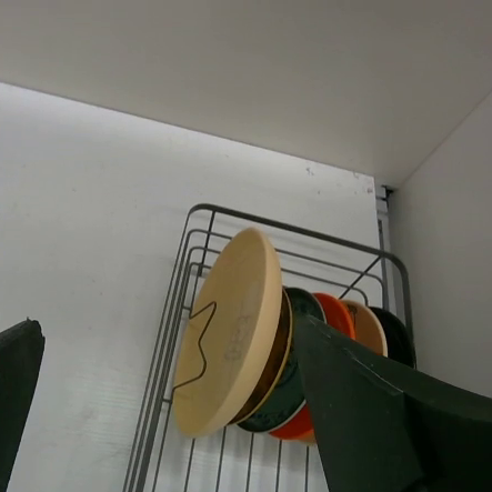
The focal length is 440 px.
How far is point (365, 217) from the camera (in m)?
0.653
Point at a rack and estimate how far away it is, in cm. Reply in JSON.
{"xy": [233, 480], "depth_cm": 44.6}
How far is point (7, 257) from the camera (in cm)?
52.0
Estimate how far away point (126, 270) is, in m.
0.540
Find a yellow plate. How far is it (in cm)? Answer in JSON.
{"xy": [241, 291], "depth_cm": 40.4}
